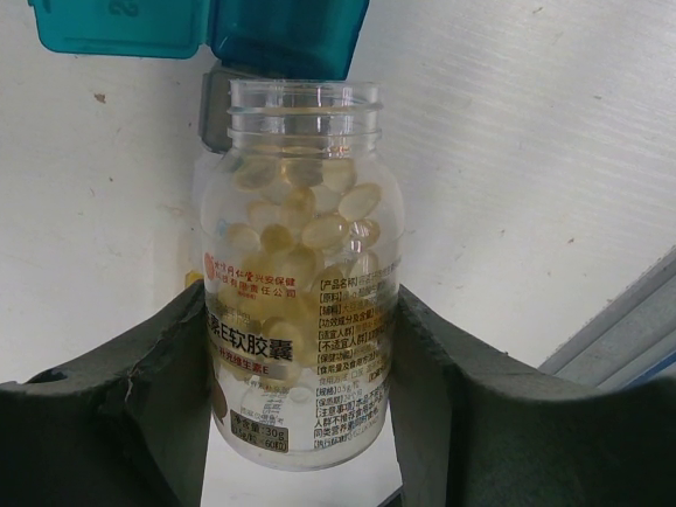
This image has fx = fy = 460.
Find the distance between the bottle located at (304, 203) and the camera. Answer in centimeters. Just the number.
9.3
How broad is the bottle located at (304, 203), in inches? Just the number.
1.8
